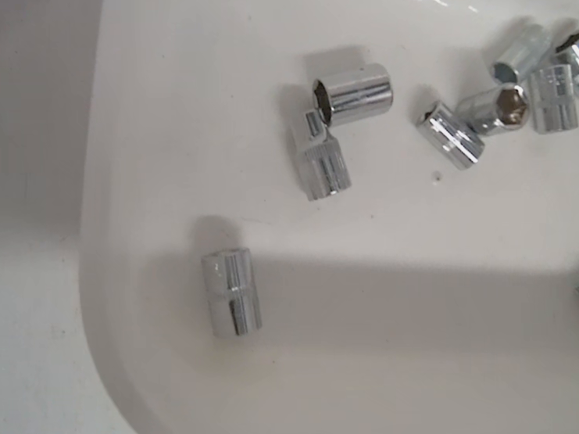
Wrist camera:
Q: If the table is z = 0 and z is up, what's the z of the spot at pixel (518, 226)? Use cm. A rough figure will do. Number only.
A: 0
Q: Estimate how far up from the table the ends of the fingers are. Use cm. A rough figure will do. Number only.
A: 10
